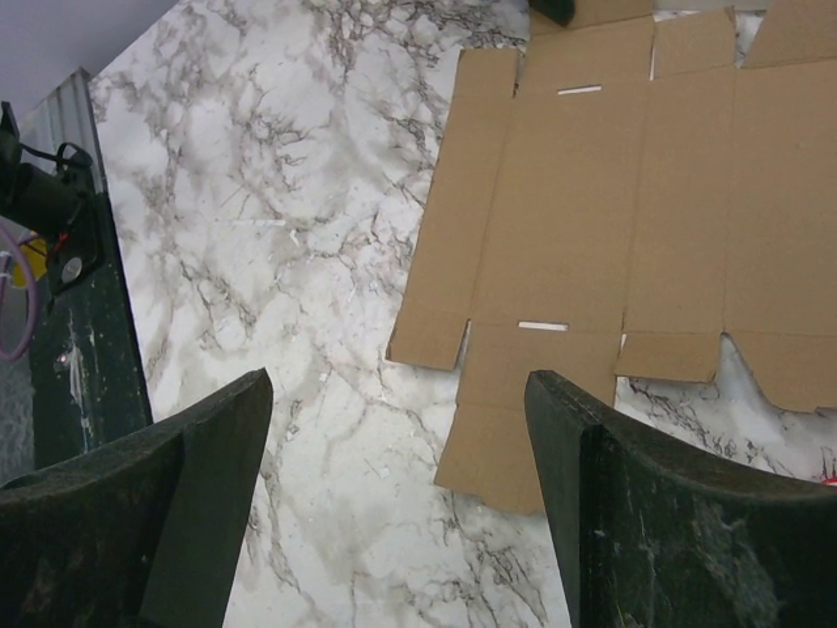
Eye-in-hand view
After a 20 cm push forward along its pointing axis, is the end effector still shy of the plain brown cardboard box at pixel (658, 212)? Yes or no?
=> no
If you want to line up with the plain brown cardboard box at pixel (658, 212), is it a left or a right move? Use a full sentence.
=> Aligning the TCP with the plain brown cardboard box at pixel (658, 212) requires a shift to the right.
